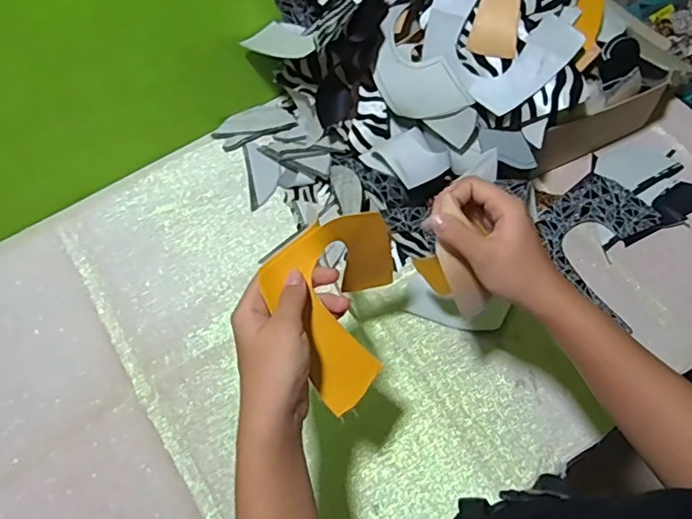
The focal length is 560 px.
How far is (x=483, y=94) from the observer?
0.571 m

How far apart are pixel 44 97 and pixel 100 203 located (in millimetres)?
152

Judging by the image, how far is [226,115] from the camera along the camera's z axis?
795 mm

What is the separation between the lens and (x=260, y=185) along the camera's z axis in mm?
750

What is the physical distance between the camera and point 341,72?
0.679m

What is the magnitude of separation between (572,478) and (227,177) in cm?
61.7

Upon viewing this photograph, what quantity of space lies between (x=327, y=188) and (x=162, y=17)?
26.6 cm

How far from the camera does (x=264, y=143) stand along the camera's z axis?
2.537ft

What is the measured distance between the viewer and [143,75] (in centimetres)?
70.6

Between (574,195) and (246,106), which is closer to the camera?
(574,195)

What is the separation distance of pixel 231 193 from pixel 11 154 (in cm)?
24.0

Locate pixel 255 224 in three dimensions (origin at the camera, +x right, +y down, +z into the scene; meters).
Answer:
(-0.109, -0.046, 0.730)

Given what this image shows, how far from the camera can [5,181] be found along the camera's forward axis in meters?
0.718

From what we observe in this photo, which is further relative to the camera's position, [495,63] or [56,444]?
[56,444]

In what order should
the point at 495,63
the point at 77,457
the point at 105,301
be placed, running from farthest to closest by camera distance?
1. the point at 105,301
2. the point at 77,457
3. the point at 495,63

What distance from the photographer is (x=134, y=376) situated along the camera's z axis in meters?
0.665

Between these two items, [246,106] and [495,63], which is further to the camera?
[246,106]

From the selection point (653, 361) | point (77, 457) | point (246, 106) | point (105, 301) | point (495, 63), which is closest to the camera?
point (653, 361)

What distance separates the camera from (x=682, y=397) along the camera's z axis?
1.195ft

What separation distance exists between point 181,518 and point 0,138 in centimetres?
45.4

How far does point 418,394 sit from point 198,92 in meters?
0.478

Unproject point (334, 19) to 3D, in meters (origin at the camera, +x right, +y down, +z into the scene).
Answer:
(-0.010, -0.265, 0.612)

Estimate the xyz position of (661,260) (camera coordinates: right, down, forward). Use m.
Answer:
(0.383, 0.002, 0.628)
